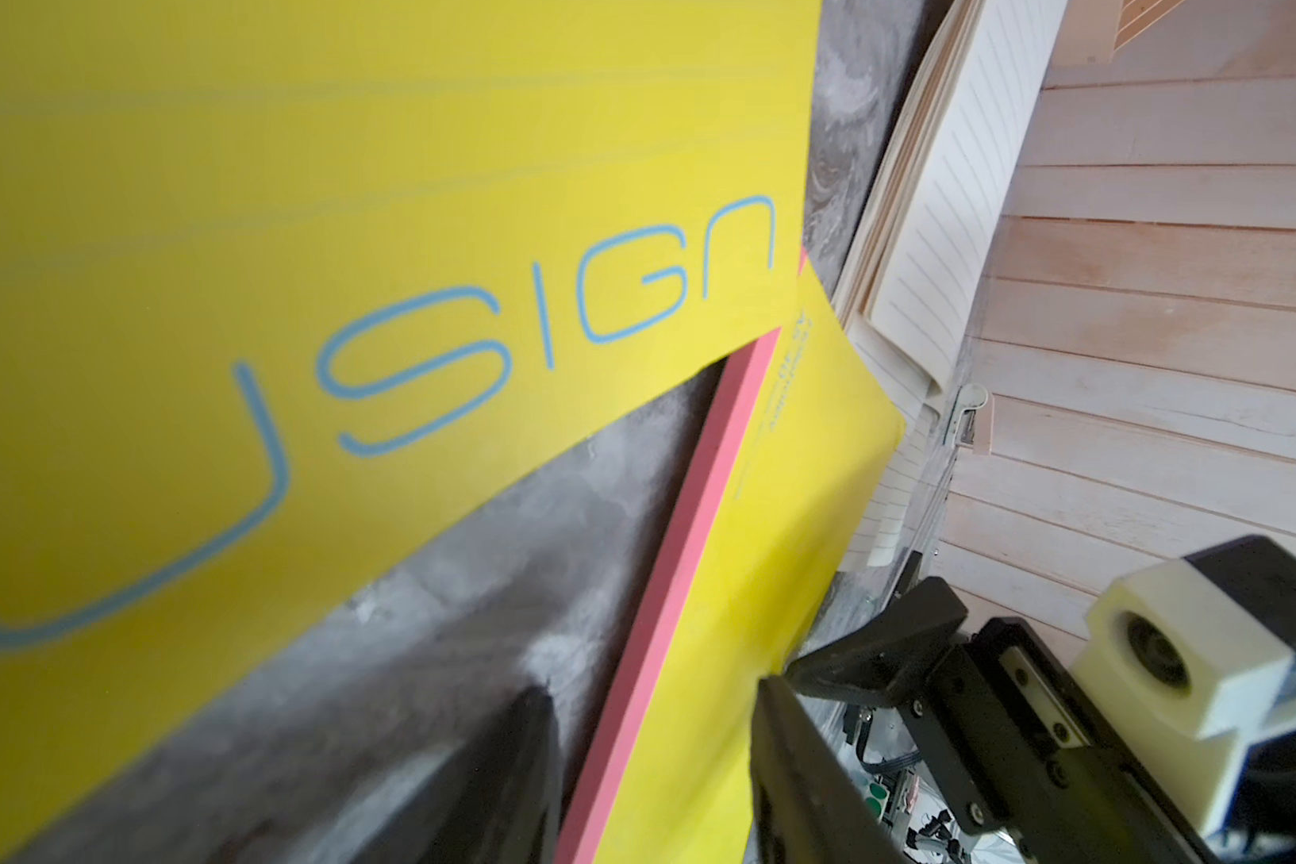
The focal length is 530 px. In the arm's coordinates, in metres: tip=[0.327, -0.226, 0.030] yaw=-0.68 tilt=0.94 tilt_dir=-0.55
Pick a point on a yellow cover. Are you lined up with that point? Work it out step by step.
Yellow cover: pixel (814, 455)
Where the gripper would land if lowered straight down: (587, 655)
Gap right in the image ≈ 0.102 m
Gap up in the image ≈ 0.001 m
Image right, in the arm's axes = (cos(yaw), sin(yaw)) = (cos(-0.68), sin(-0.68)) = (0.778, -0.629)
Image up, in the arm's axes = (-sin(yaw), cos(yaw)) = (0.629, 0.778)
Move = gap right × image right + gap up × image up = 0.102 × (0.778, -0.629) + 0.001 × (0.629, 0.778) = (0.080, -0.063) m
New position = tip + move = (0.327, -0.226) + (0.080, -0.063) = (0.407, -0.289) m
Length of the move = √(0.080² + (-0.063)²) = 0.102 m
Lined up (within 0.02 m)? 0.102 ≥ 0.02, so no
